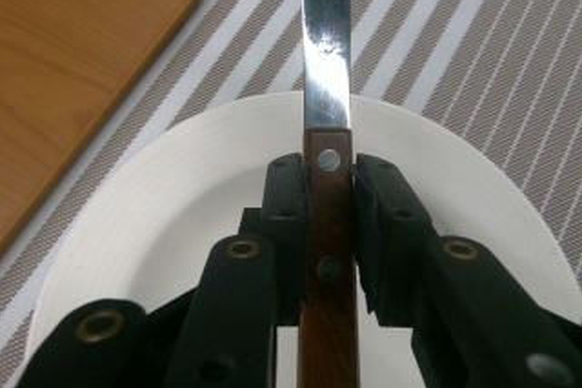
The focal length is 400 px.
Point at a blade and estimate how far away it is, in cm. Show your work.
Pixel: (322, 104)
Edge pixels: (305, 44), (348, 44)
Apparent size = 348 − 305 = 43 px
Real size ≈ 1.2 cm
Distance = focal length × real size ÷ apparent size = 400 × 1.2 ÷ 43 = 11.2 cm
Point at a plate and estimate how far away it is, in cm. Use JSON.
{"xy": [162, 210], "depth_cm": 17.0}
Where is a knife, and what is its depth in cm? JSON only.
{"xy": [328, 370], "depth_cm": 9.0}
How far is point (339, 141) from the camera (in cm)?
10.3
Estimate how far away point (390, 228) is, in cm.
7.8
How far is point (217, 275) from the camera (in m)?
0.067
